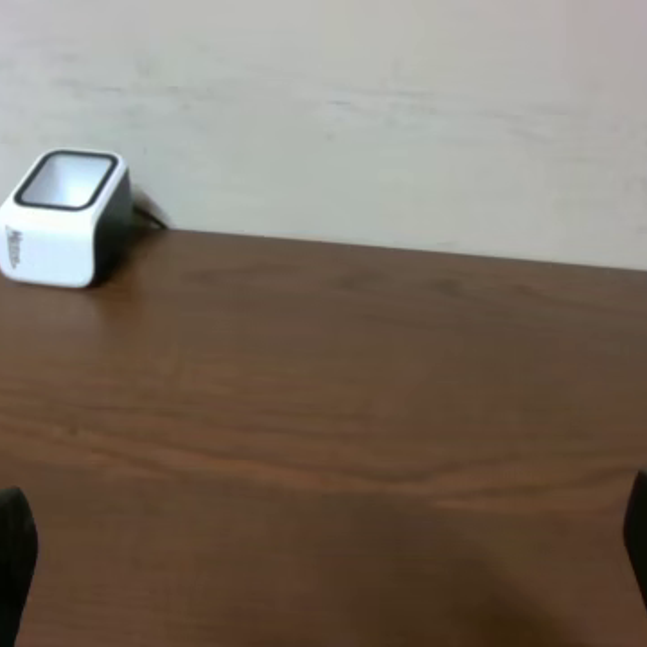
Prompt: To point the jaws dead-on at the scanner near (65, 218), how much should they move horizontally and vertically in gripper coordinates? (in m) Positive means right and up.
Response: -0.206, -0.049

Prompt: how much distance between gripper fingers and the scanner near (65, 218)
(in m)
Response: 0.444

